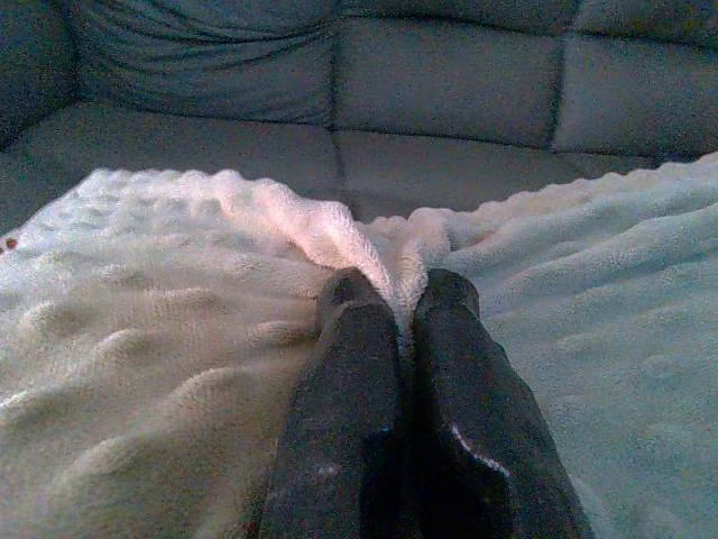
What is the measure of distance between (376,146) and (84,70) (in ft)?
1.973

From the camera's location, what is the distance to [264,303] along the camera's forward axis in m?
0.107

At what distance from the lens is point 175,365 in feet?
0.268

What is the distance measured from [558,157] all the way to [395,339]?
3.645 ft

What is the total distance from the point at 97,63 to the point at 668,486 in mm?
1098

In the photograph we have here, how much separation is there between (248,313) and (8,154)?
0.812 meters

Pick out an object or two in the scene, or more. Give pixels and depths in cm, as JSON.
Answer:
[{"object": "cream fabric", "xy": [169, 337], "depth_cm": 8.8}]

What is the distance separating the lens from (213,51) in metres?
0.907

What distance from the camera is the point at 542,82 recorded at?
41.58 inches

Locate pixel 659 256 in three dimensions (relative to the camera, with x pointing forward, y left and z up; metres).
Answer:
(0.123, -0.081, 0.003)

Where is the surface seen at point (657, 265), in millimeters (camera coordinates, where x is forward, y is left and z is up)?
(123, -80, 1)

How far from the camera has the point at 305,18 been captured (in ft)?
3.075

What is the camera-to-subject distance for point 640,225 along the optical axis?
13.2 cm

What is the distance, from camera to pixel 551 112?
1080 mm

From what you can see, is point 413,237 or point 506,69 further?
point 506,69

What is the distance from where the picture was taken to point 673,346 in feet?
0.334

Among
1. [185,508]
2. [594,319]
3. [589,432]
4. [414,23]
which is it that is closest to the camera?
[185,508]

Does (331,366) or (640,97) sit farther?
(640,97)
